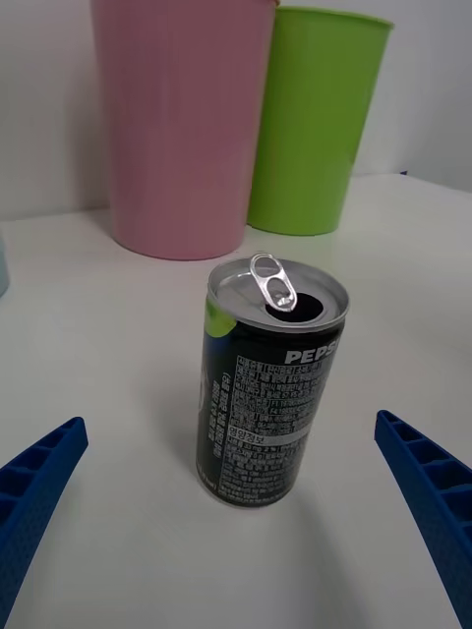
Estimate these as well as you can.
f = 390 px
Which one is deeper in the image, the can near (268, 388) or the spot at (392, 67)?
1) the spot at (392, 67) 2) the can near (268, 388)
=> 1)
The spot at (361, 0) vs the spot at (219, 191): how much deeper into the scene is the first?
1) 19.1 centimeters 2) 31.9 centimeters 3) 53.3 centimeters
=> 1)
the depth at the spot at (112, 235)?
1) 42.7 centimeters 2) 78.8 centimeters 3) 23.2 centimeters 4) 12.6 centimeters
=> 1)
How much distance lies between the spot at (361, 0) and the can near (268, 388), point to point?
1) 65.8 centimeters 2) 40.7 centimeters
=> 1)
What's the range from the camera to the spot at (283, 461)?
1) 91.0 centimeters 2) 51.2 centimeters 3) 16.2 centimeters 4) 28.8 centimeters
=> 3)
